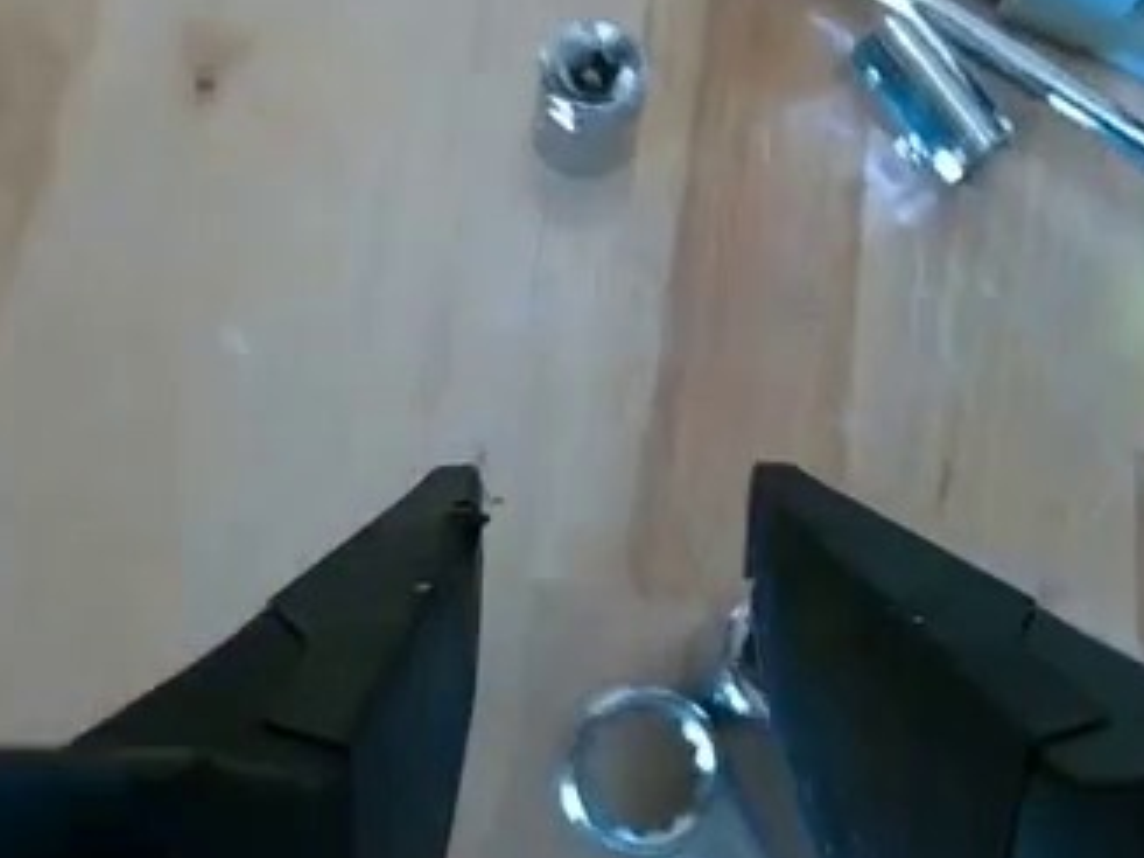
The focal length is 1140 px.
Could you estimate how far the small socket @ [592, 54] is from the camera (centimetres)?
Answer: ~18.9 centimetres
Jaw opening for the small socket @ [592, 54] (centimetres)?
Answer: ~1.7 centimetres
